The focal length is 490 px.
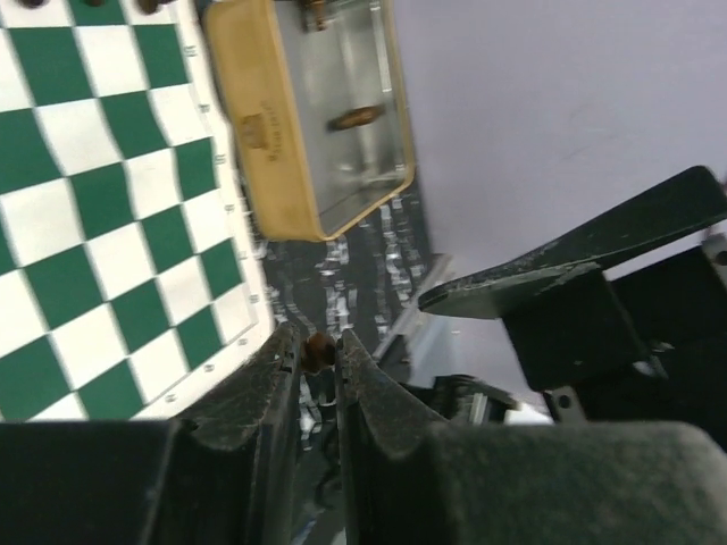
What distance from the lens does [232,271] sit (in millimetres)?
364

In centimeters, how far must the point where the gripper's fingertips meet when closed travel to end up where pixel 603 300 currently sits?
13.4

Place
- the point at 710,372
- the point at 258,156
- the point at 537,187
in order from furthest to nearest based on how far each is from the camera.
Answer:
the point at 537,187 > the point at 258,156 > the point at 710,372

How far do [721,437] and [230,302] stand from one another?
0.293 metres

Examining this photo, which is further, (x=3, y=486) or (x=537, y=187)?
(x=537, y=187)

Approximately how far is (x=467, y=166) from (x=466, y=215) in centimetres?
7.1

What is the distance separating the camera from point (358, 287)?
1.765ft

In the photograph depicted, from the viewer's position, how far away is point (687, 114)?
540 millimetres

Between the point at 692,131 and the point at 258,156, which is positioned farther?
the point at 692,131

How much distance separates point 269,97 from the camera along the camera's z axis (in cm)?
33.4

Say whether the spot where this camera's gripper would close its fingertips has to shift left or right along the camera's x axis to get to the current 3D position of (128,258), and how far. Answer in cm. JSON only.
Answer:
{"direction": "left", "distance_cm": 12.7}

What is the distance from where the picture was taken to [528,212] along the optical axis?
2.189 ft

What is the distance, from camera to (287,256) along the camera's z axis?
425 mm

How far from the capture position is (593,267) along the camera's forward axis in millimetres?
197

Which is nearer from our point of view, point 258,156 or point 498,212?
point 258,156

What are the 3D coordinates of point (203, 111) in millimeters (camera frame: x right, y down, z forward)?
(-111, -111, 334)

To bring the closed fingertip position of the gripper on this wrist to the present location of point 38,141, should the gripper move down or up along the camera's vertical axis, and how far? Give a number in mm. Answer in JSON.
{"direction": "up", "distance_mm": 86}

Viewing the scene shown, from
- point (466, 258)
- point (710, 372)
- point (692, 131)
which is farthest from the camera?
point (466, 258)

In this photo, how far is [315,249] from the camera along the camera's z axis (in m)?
0.463

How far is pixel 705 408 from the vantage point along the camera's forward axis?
19.1 centimetres

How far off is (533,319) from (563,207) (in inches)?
18.04

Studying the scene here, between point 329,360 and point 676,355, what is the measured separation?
0.143 metres

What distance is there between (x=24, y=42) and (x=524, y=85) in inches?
20.27

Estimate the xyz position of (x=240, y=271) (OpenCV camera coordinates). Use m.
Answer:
(-0.095, 0.000, 0.371)

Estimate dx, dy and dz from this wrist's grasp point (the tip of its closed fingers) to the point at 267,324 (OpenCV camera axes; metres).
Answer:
(-0.066, 0.024, 0.256)

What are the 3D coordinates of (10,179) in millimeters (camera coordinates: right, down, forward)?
(-172, -45, 225)

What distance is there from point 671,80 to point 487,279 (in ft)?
1.594
